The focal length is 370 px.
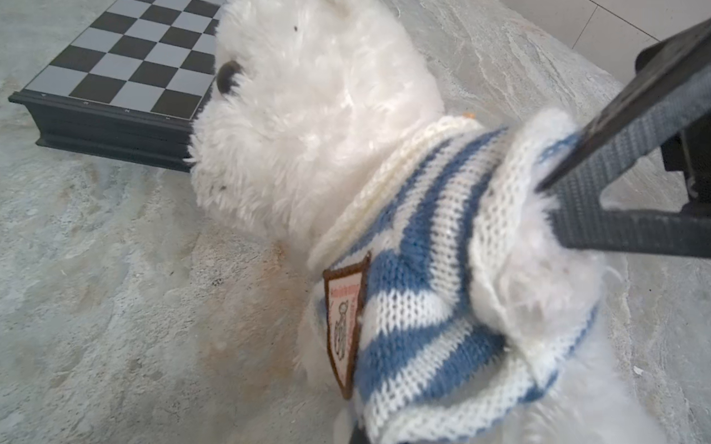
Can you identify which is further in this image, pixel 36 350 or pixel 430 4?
pixel 430 4

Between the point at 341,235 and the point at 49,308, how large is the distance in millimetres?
206

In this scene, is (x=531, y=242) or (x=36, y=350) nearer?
(x=531, y=242)

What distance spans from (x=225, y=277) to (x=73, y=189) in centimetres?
12.7

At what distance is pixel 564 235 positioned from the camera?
86 mm

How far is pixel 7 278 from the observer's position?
0.234 m

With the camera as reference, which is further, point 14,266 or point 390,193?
point 14,266

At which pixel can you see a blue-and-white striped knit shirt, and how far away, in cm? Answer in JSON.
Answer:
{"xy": [430, 270], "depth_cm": 8.7}

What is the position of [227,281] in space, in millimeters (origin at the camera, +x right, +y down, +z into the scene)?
(-83, 37, 252)

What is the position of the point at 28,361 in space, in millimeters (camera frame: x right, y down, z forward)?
(-172, 69, 209)

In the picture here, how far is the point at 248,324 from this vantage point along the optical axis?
0.237 meters

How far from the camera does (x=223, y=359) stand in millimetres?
223

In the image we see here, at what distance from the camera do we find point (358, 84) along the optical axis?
144 mm

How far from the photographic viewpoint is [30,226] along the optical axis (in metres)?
0.255

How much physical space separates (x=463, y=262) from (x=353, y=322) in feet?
0.099

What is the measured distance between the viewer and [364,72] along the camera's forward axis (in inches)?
5.68

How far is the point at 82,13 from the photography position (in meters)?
0.398

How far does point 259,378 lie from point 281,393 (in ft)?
0.051

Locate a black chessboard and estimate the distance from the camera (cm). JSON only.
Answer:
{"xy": [124, 50], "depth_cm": 31.4}
